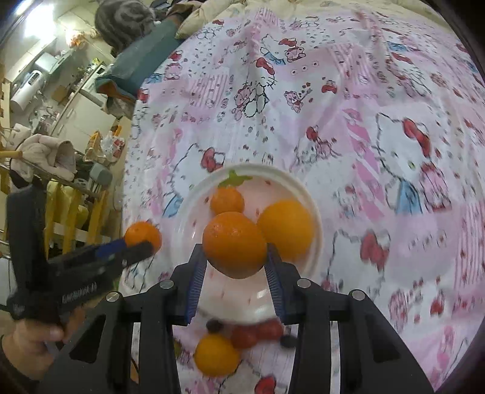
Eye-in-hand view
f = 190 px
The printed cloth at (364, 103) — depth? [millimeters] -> It's 194mm away.
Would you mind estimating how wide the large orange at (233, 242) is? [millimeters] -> 41mm, roughly.
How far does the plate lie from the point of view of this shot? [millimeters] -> 201mm, roughly.
